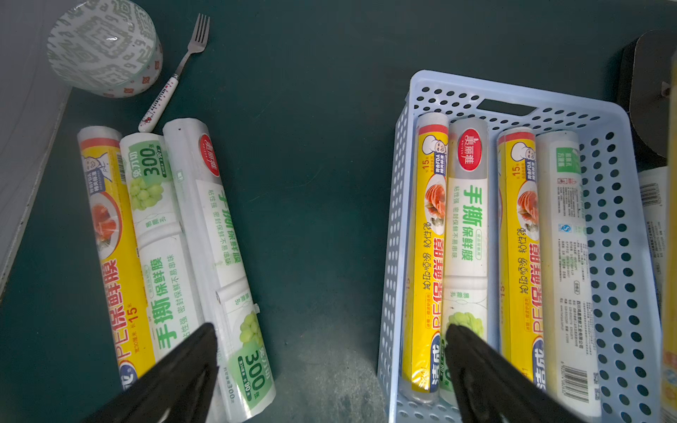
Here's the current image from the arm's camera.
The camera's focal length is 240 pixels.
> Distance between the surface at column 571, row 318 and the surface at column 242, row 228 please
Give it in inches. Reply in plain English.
That's roughly 15.0 inches.
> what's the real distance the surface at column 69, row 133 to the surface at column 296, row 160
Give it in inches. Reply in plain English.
Estimated: 11.4 inches.
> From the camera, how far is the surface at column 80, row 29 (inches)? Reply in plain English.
Around 11.2 inches.
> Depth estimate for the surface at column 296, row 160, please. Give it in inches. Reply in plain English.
The surface at column 296, row 160 sits about 12.4 inches away.
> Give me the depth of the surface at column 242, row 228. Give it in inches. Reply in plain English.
About 11.5 inches from the camera.
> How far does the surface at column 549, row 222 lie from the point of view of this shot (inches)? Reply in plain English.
I'd say 11.0 inches.
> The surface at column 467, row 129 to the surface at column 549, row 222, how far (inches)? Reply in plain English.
approx 5.5 inches
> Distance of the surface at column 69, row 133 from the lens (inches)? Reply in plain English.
Roughly 11.9 inches.
